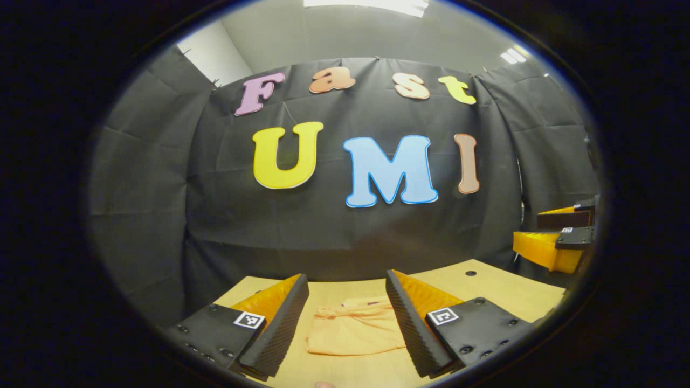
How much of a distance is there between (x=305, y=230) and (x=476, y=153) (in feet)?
3.22

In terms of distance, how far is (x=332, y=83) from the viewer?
80.5cm

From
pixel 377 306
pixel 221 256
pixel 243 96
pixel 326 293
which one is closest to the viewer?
pixel 377 306

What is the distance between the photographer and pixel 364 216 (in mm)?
695

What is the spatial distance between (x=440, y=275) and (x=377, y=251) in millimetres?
319

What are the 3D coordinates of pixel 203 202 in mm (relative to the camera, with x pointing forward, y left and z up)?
(689, 757, -16)

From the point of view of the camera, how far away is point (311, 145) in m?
0.74

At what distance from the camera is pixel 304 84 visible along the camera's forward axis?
794 mm

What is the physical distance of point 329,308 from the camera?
1.498ft

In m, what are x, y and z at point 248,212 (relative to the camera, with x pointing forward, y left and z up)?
(0.697, 0.442, -0.067)

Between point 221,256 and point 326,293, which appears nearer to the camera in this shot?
point 326,293

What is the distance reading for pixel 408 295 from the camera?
0.09 m

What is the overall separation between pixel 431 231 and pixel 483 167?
20.40 inches

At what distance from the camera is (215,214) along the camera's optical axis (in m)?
0.69

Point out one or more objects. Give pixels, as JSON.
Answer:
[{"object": "orange shirt", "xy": [353, 334]}, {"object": "wooden table", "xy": [501, 293]}]

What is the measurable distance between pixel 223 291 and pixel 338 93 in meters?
1.41

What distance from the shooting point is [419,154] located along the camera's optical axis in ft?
2.29

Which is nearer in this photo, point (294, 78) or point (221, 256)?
point (221, 256)
